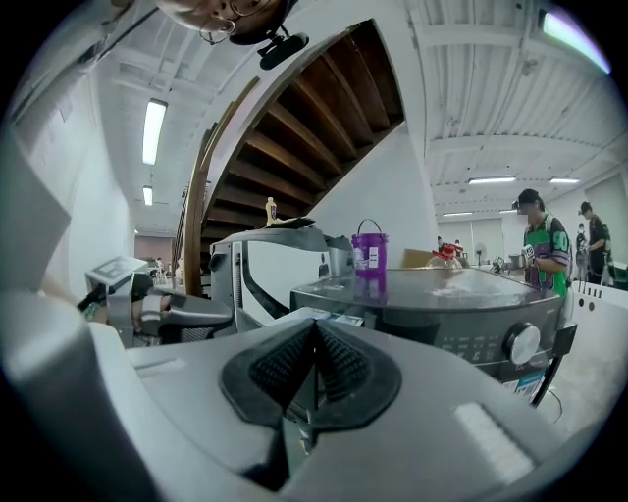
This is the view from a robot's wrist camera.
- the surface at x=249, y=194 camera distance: 1429mm.
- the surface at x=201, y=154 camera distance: 1180mm.
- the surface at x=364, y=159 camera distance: 1642mm.
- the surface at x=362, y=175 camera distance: 1674mm.
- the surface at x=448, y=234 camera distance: 4348mm.
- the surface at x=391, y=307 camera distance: 220mm.
